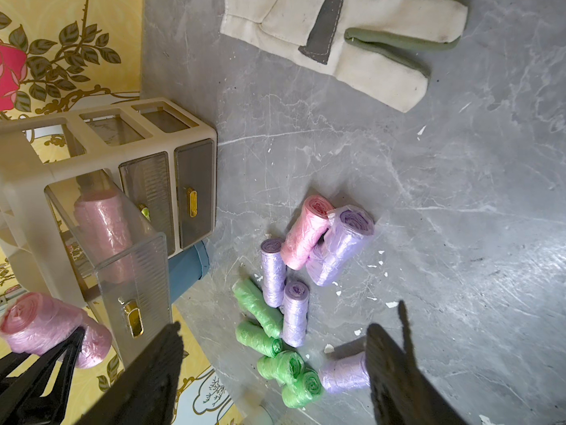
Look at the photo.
Where is the cream organizer at (x=75, y=263) left-right relative to the gripper fingers, and how far (millimetres)? Roughly is fine.

Left: 248 millimeters.

Please report the distance between the fingertips and the lilac roll at (x=351, y=233). I need it in millimetres. Roughly is fine.

199 millimeters.

Should you shift left or right to be lined up with the gold handle at (x=191, y=192)?

Left.

What direction, left or right, puts the gripper in line with the crinkled pink roll at (x=310, y=224)?

Right.

How far should the end effector advance along its axis to be level with the gold handle at (x=191, y=192) (millimetres)? Roughly is fine.

315 millimeters.

